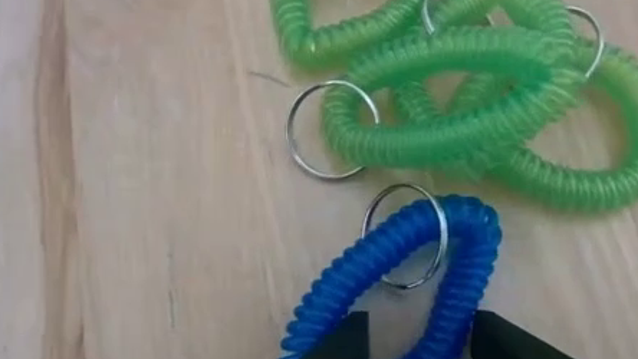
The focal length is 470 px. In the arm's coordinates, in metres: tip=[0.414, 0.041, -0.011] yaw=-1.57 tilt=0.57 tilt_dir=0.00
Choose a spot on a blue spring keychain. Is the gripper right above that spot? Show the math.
Blue spring keychain: at (454, 218)
Where the gripper would land: (417, 329)
Offset right in the image ≈ 0.008 m
Offset up in the image ≈ 0.024 m
Image right, in the arm's axes = (cos(yaw), sin(yaw)) = (cos(-1.57), sin(-1.57)) = (0.001, -1.000)
Image up, in the arm's axes = (-sin(yaw), cos(yaw)) = (1.000, 0.001)
Move = offset right × image right + offset up × image up = 0.008 × (0.001, -1.000) + 0.024 × (1.000, 0.001) = (0.024, -0.008) m
Goal = tip + move = (0.414, 0.041) + (0.024, -0.008) = (0.438, 0.033) m
Length of the move = √(0.024² + (-0.008)²) = 0.025 m
Lined up (within 0.02 m)? 0.025 ≥ 0.02, so no
